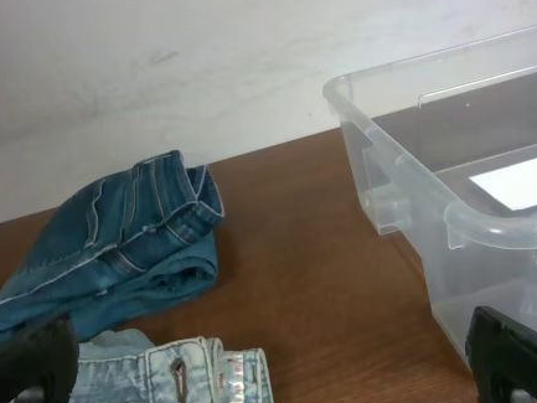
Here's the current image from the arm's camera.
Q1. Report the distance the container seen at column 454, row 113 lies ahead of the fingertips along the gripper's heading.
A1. about 33.8 cm

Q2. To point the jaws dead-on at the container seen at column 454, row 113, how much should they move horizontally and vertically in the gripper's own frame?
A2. 18.5 cm to the right, 4.1 cm down

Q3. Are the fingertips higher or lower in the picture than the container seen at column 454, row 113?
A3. lower

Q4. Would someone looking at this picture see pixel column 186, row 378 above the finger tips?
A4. no

